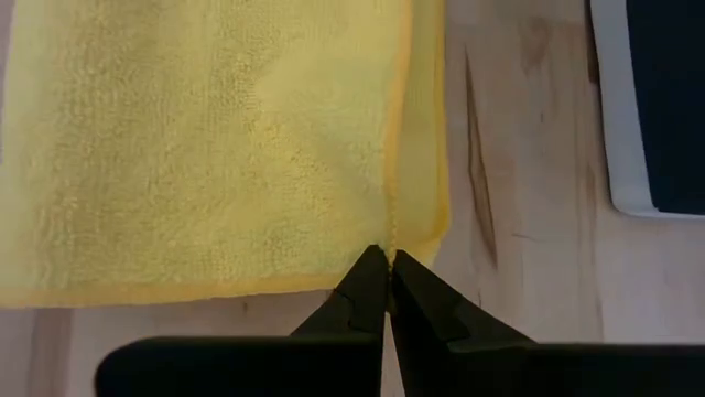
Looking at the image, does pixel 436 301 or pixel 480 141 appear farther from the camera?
pixel 480 141

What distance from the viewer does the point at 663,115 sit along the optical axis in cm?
15.9

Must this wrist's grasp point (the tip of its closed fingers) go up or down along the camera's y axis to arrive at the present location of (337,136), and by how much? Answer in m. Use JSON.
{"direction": "up", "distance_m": 0.042}

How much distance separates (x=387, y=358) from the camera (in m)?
0.146

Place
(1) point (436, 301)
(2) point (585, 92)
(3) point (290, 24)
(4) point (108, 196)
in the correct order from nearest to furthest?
(1) point (436, 301)
(4) point (108, 196)
(3) point (290, 24)
(2) point (585, 92)

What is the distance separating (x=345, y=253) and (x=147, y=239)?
0.219 ft

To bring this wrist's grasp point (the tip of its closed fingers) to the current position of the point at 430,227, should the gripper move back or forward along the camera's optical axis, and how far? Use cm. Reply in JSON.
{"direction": "forward", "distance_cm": 3.5}

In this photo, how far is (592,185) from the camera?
18.0 centimetres

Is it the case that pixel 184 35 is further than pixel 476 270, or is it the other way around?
pixel 476 270

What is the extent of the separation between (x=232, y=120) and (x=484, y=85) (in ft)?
0.388

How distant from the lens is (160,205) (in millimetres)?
120

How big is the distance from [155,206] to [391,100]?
0.094 metres

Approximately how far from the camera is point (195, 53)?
13.1 cm

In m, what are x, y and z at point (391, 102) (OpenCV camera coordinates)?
(0.016, -0.039, 0.142)

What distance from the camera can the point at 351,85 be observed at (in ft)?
0.456

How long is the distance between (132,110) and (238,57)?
4.2 cm

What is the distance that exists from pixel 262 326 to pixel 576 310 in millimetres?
147

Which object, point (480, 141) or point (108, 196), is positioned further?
point (480, 141)

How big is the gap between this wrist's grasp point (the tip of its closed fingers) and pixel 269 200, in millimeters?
48

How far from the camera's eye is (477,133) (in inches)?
6.62

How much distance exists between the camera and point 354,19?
0.145 m

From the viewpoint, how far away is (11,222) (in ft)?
0.351

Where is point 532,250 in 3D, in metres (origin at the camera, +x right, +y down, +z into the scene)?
(0.086, 0.024, 0.169)

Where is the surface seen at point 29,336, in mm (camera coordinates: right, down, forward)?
(-110, 46, 120)

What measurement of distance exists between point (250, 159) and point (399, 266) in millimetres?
70

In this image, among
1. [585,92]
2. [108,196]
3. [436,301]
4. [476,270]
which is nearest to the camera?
[436,301]

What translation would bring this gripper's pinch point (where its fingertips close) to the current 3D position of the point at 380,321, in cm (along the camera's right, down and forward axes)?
(-0.6, 0.3, -4.6)
